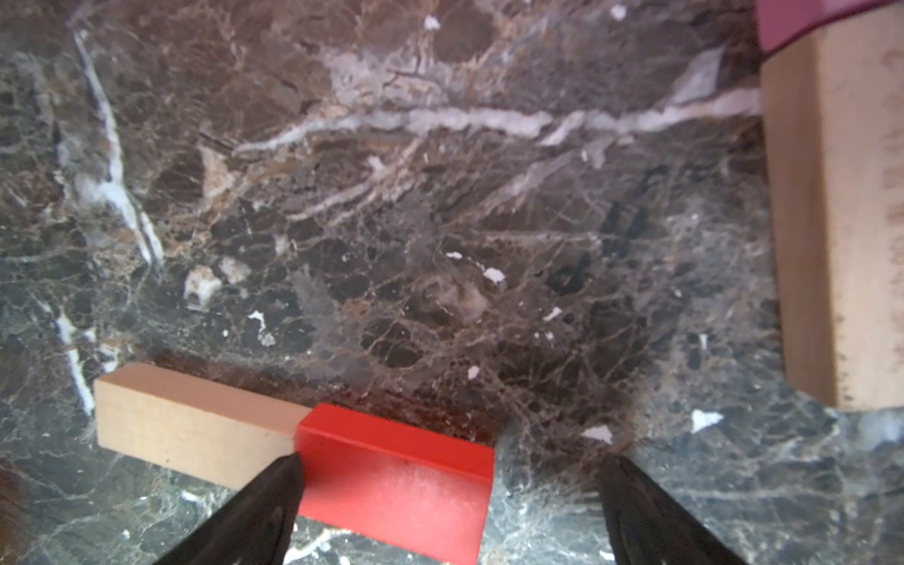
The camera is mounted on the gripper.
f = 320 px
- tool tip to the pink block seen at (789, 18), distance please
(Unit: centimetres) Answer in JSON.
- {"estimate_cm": 12.9}
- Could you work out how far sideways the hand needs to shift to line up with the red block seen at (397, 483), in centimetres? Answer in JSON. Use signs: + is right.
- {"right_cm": -1.5}
